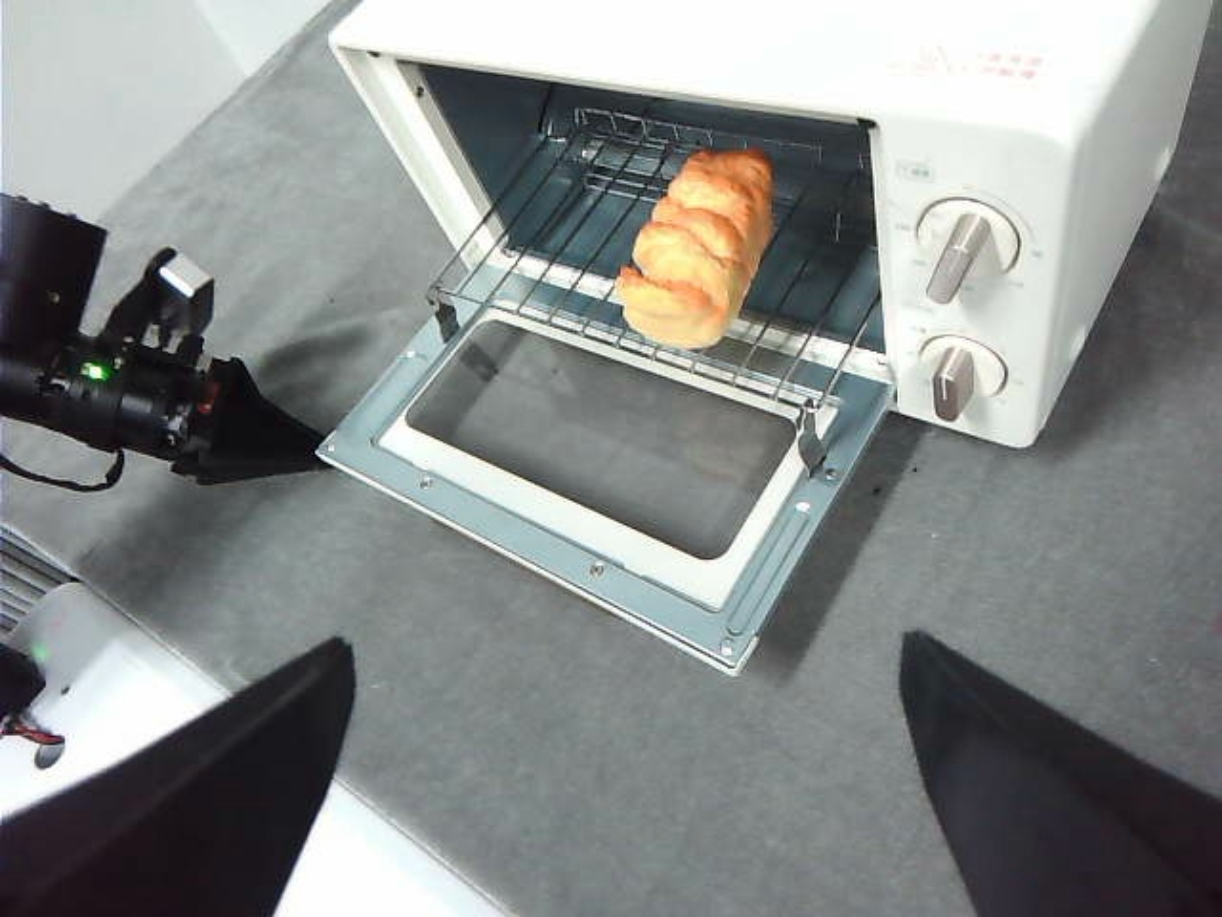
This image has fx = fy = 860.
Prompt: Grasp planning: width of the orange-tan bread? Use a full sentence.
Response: The width across the orange-tan bread works out to 5.6 cm.

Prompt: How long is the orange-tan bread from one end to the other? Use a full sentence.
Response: The estimated length of the orange-tan bread is 10.6 cm.

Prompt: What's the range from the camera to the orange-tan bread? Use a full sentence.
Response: The distance from the camera to the orange-tan bread is 40.4 cm.

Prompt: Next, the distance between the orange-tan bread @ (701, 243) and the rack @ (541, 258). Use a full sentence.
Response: The distance separating the orange-tan bread @ (701, 243) and the rack @ (541, 258) is roughly 16.9 cm.

